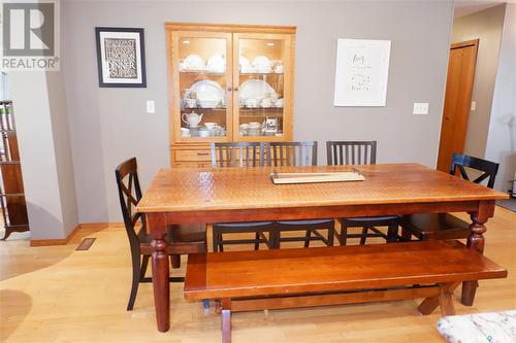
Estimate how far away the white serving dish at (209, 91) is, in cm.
330.1
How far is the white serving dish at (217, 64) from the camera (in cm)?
319.3
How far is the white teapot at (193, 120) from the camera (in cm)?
331.4
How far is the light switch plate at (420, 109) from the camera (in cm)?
361.3
